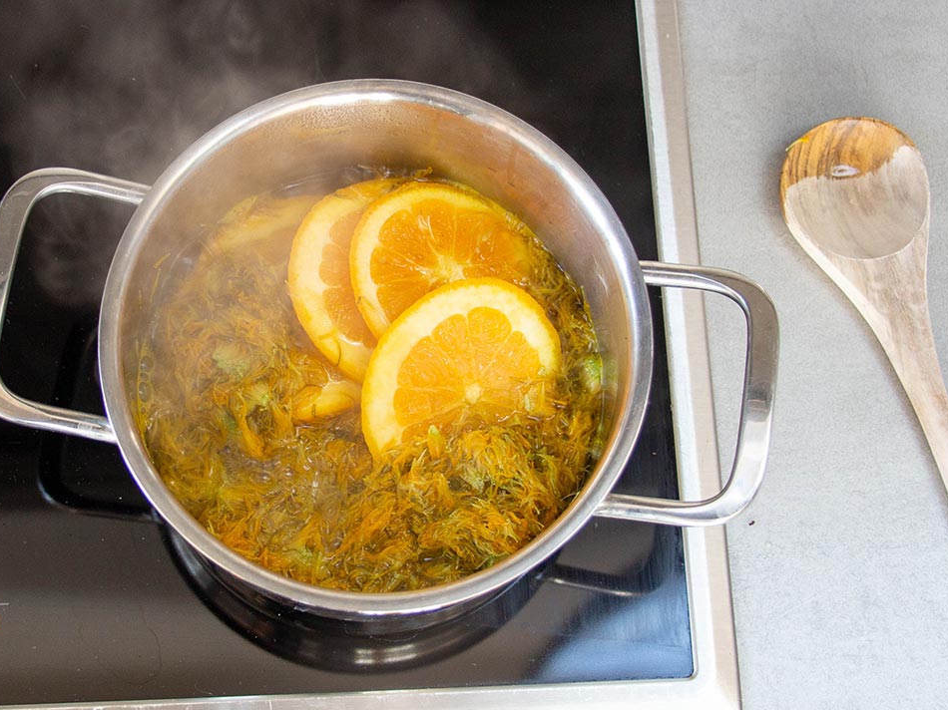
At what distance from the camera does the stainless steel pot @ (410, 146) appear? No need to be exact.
about 20 inches
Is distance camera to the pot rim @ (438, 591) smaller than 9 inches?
no
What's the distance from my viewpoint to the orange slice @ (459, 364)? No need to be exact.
about 19 inches
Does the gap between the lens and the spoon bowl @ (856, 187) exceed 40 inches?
no
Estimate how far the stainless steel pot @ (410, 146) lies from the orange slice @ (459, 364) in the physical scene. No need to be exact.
about 4 inches
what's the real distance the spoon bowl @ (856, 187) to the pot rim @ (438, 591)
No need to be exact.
about 11 inches
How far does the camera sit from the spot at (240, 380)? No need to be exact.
about 19 inches
